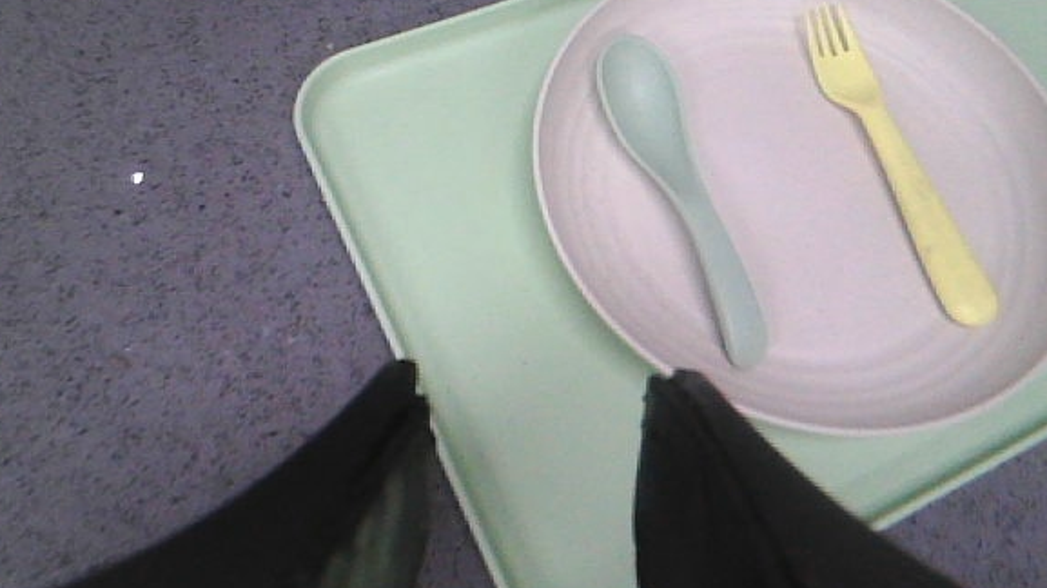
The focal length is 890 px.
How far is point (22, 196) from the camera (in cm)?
34.7
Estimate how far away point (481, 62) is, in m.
0.394
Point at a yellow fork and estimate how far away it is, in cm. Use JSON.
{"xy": [899, 164], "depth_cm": 38.1}
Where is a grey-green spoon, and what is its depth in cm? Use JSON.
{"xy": [681, 189], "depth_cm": 36.6}
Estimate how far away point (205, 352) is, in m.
0.327
